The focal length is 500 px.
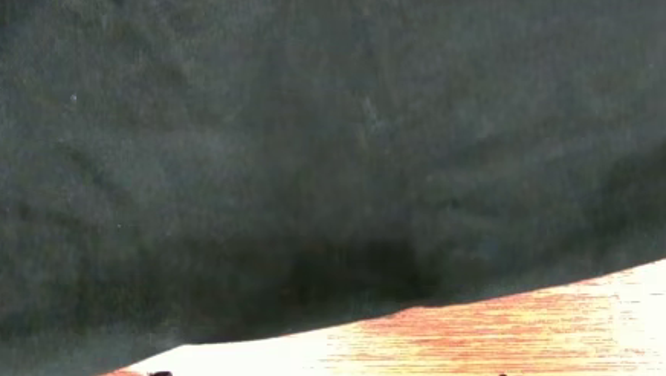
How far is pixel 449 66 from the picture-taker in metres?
0.099

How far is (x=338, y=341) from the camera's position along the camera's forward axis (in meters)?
0.132

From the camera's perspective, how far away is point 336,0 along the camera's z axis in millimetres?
97

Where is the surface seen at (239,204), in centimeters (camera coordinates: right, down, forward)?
(-2.2, 0.4, 11.8)

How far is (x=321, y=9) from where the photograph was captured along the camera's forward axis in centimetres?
9.8

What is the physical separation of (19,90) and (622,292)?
0.146 meters

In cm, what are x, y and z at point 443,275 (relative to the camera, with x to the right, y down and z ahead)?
(2.6, 2.1, 11.6)

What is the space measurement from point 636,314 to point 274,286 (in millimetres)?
89

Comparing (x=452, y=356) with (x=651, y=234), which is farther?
(x=452, y=356)

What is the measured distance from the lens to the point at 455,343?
0.415 feet

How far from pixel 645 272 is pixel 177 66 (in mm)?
114

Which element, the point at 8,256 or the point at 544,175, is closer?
the point at 544,175

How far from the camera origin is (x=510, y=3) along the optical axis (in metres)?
0.093

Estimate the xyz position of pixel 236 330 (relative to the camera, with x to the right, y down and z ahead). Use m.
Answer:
(-0.025, 0.037, 0.128)

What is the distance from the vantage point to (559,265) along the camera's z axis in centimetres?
11.2

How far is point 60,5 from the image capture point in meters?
0.105

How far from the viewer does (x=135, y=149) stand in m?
0.116

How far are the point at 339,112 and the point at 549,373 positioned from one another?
88 millimetres

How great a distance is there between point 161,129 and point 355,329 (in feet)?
0.227

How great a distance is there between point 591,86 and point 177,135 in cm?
8.8
